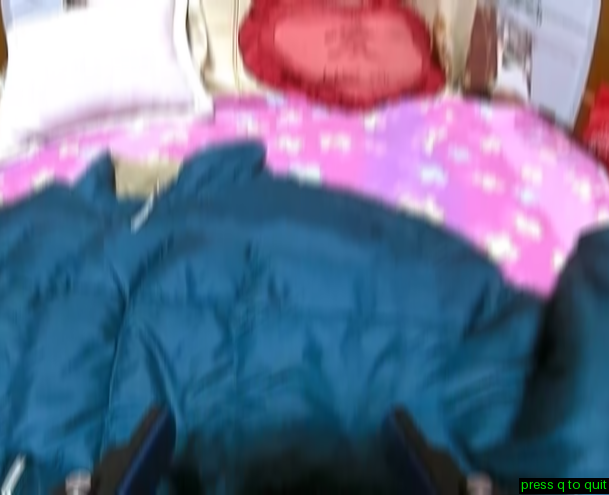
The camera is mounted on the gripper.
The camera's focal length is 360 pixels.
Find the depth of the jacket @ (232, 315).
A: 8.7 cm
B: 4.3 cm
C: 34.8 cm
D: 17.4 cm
D
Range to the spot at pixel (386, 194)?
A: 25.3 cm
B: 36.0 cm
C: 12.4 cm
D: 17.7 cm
B
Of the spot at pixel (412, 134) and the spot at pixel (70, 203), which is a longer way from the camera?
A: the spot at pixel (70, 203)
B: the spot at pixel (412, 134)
B
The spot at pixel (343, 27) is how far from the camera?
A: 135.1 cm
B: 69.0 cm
B
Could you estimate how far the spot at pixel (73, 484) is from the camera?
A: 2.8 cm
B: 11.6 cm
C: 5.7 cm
C
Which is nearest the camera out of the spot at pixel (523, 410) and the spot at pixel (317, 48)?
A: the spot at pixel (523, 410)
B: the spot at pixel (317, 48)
A
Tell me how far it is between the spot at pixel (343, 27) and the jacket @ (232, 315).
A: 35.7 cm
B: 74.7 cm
B
